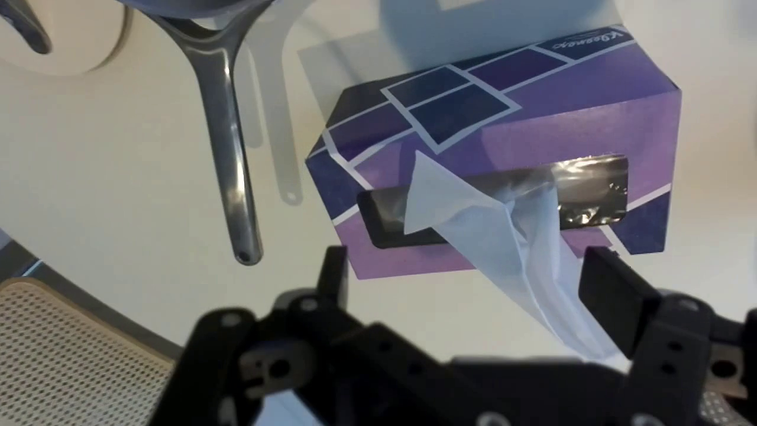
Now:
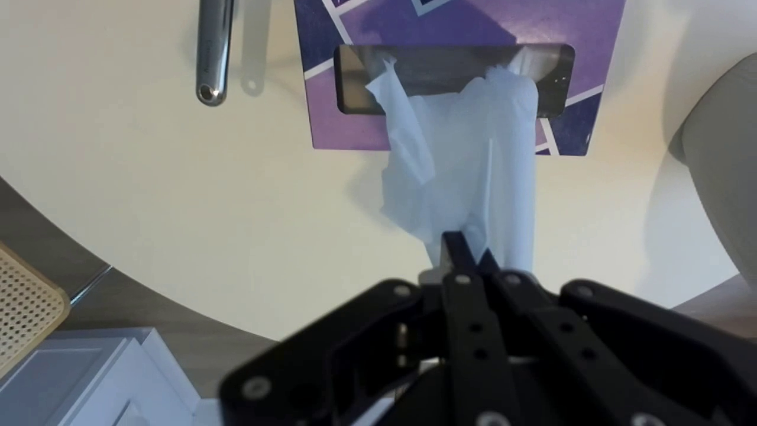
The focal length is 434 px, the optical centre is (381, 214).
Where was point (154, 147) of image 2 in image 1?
[217, 259]
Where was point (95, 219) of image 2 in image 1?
[183, 322]
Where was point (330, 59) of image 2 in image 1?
[354, 205]
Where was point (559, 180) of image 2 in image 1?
hidden
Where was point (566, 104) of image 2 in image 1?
[628, 208]
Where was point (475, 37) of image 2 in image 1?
[504, 164]
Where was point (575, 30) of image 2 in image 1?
[624, 138]
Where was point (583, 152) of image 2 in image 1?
[660, 249]
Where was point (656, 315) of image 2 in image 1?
on the gripper
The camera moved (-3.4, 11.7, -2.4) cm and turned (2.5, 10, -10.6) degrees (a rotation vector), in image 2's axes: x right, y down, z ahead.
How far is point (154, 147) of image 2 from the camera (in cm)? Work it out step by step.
In image 1: (217, 259)
Lens distortion: small
Corrected for the turn = (217, 259) rotated by (-2.5, -10, 10.6) degrees = (115, 242)
Disparity in y = 242 - 147 = 95 px
Pixels from centre = 242 - 214 = 28 px
Depth = (focal length * move down - pixels from centre * move ahead) / disparity = (434 * 11.7 - 28 * (-2.4)) / 95 = (5077.8 - (-67.2)) / 95 = 5145 / 95 = 54.2 cm
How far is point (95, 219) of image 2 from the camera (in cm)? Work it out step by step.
In image 1: (183, 322)
Lens distortion: small
Corrected for the turn = (183, 322) rotated by (-2.5, -10, 10.6) degrees = (59, 305)
Disparity in y = 305 - 219 = 86 px
Pixels from centre = 305 - 214 = 91 px
Depth = (focal length * move down - pixels from centre * move ahead) / disparity = (434 * 11.7 - 91 * (-2.4)) / 86 = (5077.8 - (-218.4)) / 86 = 5296.2 / 86 = 61.6 cm
